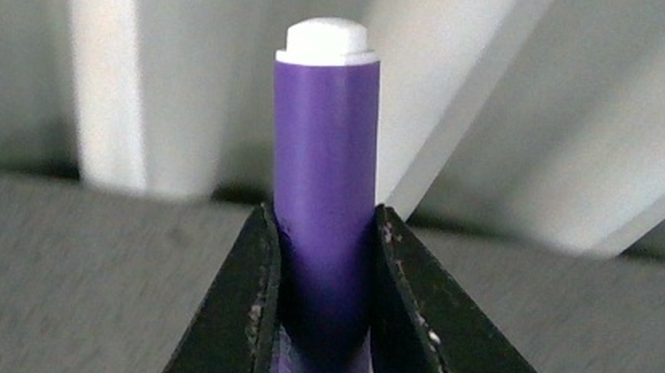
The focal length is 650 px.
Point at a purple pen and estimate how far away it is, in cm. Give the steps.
Position in the image: (326, 73)
Edges: (284, 245), (367, 248)
Apparent size = √((367 − 284)² + (248 − 245)²) = 83 px
Real size ≈ 1.2 cm
Distance from the camera = focal length × real size / apparent size = 650 × 1.2 / 83 = 9.4 cm
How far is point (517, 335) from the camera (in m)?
0.370
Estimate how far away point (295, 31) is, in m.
0.090
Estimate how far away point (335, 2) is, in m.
0.313
